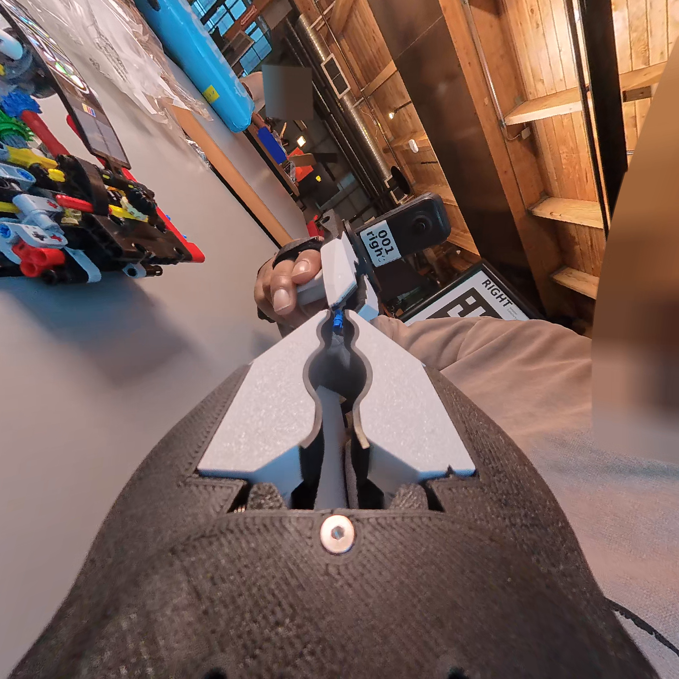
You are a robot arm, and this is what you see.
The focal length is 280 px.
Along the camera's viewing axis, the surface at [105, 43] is 29.0 cm out.
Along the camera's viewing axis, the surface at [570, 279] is 420.2 cm out.
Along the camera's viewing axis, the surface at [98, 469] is 11.2 cm out.
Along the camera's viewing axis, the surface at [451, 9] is 287.9 cm out.
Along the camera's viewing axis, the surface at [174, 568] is 4.6 cm out.
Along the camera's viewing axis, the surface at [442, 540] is 4.9 cm out.
